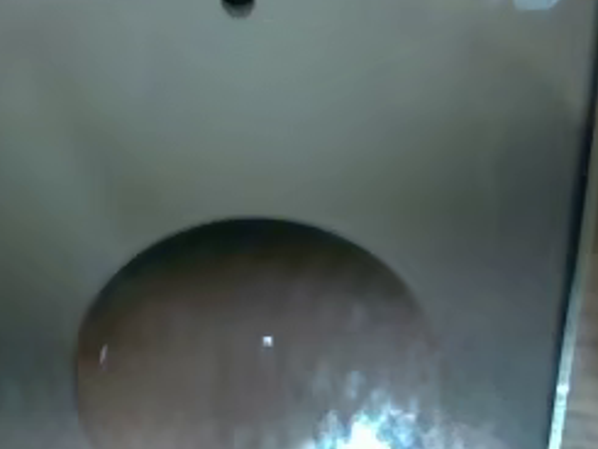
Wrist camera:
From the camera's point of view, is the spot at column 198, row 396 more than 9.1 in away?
No.
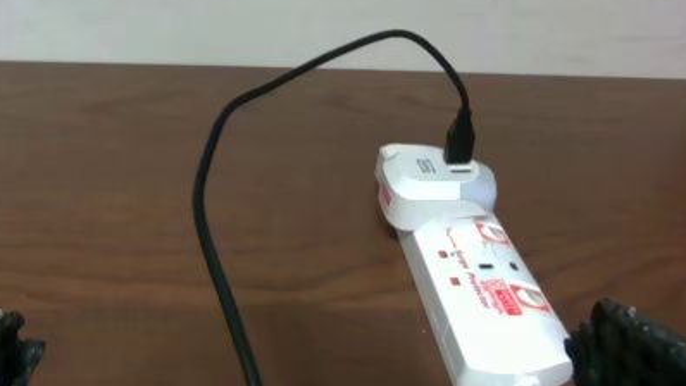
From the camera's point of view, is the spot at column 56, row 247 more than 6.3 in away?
Yes.
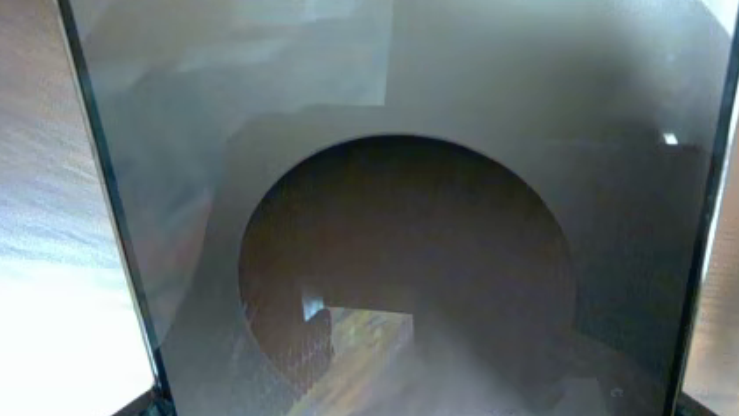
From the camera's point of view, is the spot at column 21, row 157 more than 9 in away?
No.
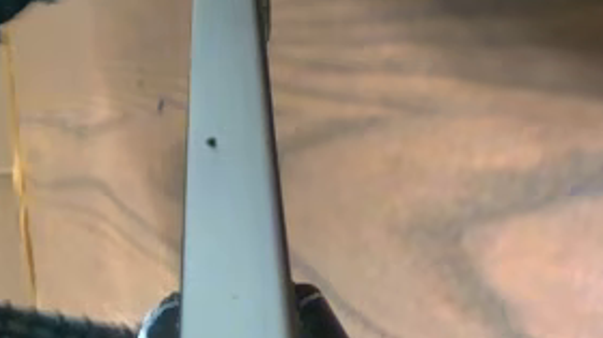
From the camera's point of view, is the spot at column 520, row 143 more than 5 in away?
Yes.
